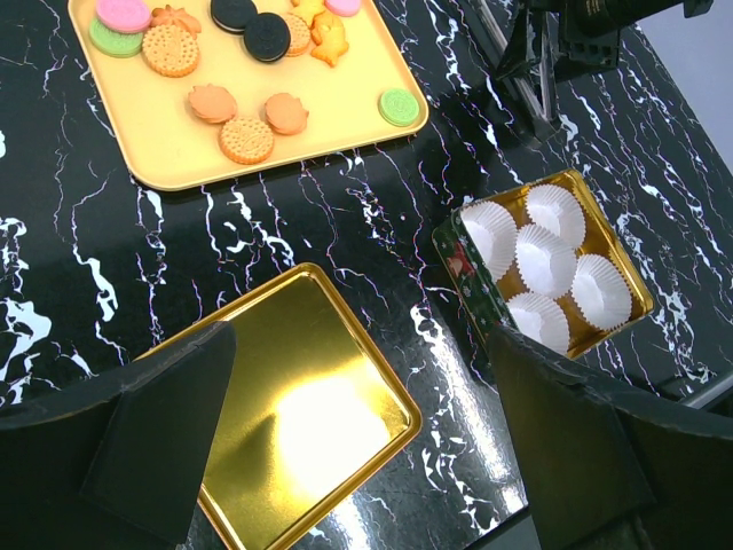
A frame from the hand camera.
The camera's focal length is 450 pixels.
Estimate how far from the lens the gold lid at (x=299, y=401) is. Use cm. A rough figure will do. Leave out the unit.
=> 36
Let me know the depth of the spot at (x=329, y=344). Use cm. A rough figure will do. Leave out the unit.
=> 38
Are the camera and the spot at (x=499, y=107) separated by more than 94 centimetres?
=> no
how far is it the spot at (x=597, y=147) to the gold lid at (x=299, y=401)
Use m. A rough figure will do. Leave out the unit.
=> 0.49
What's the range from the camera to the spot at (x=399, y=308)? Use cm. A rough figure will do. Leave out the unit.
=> 41
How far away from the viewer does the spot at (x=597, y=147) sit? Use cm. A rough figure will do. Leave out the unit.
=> 57
